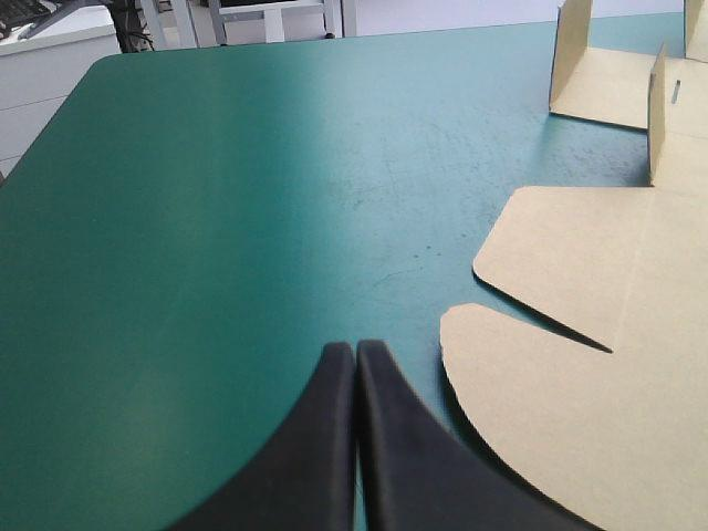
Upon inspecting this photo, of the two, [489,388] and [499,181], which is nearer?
[489,388]

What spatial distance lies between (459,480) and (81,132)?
1.943 feet

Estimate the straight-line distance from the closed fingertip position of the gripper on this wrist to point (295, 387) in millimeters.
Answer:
208

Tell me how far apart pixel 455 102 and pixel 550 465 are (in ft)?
1.29

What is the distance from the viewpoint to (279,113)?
576 mm

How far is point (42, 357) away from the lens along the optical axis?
34.5 cm

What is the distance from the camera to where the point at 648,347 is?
0.33 meters

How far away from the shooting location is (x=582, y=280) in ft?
1.22

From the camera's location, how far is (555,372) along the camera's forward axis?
316 mm

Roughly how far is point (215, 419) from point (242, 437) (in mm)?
20

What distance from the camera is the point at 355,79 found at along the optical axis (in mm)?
630

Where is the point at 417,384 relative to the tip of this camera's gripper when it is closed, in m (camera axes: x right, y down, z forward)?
(0.037, 0.053, 0.195)

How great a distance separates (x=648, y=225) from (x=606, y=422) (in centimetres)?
18.2

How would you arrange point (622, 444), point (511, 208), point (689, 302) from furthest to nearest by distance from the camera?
point (511, 208)
point (689, 302)
point (622, 444)

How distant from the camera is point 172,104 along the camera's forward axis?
0.60 m

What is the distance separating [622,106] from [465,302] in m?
0.32

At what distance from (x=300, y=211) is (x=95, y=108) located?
0.31 meters

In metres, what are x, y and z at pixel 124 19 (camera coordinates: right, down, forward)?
(-0.602, -0.587, 1.479)

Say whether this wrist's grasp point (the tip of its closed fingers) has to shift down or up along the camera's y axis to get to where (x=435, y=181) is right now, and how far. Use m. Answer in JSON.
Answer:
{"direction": "up", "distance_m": 0.080}

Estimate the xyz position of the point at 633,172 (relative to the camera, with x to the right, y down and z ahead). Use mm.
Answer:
(238, -56, 464)

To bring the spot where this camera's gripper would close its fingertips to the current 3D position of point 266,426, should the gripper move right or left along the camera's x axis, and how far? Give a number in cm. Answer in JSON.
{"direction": "left", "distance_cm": 4.7}

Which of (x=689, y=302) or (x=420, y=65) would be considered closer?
(x=689, y=302)

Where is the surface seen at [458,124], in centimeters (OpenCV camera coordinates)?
(10.7, -11.2, 54.0)

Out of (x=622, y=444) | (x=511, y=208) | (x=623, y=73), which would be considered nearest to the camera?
(x=622, y=444)

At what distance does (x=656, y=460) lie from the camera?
274mm

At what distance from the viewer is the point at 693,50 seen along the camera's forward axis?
629mm

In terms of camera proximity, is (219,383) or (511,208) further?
(511,208)
